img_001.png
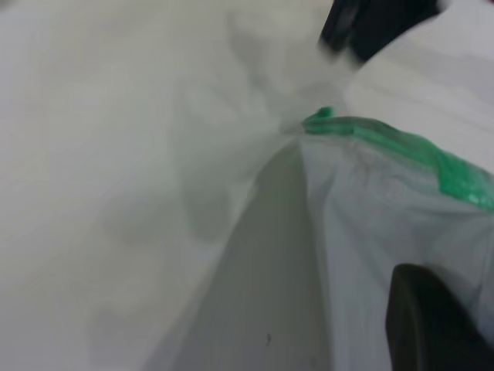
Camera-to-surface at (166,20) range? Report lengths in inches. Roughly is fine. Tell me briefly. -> 16 inches or so.
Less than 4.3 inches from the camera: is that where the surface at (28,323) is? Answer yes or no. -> no
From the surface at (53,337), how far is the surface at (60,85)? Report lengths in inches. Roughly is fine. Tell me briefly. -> Around 7 inches.
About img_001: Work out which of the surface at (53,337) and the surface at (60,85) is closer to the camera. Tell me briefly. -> The surface at (53,337), by the look of it.
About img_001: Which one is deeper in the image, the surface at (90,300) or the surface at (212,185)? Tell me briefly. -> Probably the surface at (212,185).
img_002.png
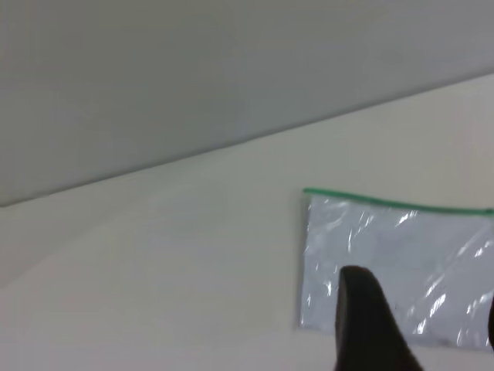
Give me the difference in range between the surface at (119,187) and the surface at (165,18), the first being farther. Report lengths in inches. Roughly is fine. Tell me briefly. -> Close to 10 inches.
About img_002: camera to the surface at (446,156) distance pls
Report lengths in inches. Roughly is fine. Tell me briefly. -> About 33 inches from the camera.
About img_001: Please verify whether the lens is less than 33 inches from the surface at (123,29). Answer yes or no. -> yes
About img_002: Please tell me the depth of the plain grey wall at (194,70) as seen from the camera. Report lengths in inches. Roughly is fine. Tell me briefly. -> 26 inches or so.
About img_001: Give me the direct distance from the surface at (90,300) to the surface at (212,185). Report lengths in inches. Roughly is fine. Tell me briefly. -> It's about 4 inches.
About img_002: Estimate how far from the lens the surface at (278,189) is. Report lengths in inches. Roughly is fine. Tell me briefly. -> Roughly 32 inches from the viewpoint.
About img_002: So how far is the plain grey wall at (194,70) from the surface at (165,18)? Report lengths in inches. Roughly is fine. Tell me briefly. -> Around 4 inches.
